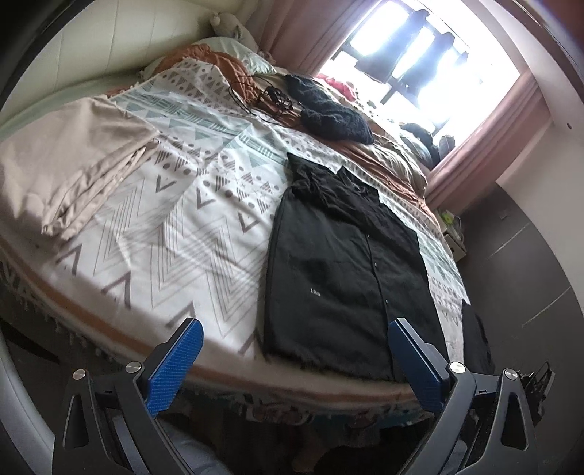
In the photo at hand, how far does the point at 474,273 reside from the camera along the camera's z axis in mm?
1554

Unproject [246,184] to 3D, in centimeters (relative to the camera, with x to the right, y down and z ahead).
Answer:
(-10.0, -14.6, 45.2)

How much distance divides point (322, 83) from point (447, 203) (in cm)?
156.8

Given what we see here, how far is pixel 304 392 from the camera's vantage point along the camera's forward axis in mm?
245

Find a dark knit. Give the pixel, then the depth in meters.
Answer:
(329, 110), 0.985 meters

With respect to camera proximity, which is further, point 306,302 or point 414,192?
point 414,192

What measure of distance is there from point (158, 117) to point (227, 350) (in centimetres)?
58.6

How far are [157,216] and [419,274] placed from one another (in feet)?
2.306

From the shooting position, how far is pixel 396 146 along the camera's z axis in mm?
1389

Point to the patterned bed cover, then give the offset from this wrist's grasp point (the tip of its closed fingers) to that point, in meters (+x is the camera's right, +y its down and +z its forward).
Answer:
(175, 234), offset (-0.161, -0.061, 0.146)

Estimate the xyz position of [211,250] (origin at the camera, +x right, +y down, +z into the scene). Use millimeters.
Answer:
(-115, -4, 299)

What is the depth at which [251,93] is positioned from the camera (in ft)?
2.614

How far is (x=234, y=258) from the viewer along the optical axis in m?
0.313

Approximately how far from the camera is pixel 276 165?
1.917ft

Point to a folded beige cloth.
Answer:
[69,164]

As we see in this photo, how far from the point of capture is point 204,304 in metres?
0.245

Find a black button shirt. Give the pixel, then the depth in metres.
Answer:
(343,267), 0.426 metres

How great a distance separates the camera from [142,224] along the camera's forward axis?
10.10 inches

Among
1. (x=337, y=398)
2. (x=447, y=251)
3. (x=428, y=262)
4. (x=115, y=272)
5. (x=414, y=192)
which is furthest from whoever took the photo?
(x=414, y=192)

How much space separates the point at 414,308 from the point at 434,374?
0.503 m

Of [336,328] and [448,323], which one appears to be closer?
[336,328]
